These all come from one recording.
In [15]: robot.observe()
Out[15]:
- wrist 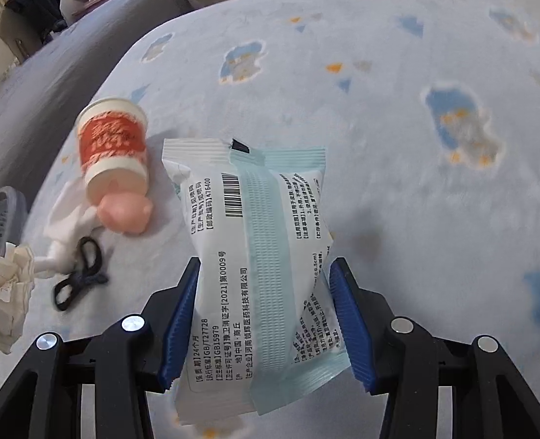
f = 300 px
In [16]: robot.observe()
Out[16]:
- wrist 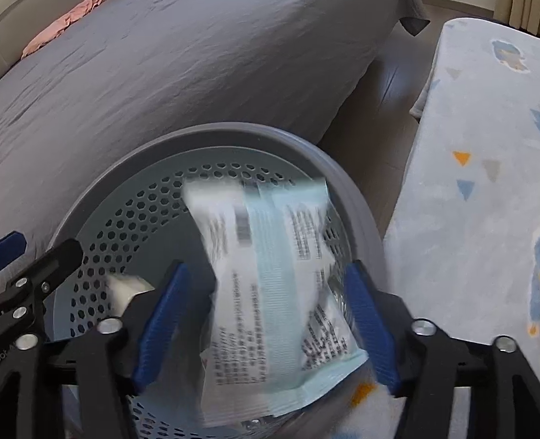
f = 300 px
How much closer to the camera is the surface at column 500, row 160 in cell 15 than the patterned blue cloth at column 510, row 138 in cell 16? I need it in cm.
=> 2.9
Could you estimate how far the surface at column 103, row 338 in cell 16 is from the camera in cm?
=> 6.7
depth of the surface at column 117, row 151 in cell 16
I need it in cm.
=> 28.1
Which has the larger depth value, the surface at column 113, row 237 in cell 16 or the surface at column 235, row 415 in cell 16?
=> surface at column 113, row 237 in cell 16
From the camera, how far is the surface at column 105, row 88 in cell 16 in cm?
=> 33.3
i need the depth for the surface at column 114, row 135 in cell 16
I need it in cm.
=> 28.3
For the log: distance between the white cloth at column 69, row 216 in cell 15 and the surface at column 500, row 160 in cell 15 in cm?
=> 33.9
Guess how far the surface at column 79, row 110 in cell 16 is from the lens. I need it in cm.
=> 32.1
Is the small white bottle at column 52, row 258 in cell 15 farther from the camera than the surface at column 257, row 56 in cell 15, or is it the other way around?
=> surface at column 257, row 56 in cell 15
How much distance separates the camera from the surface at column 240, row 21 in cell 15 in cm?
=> 35.9
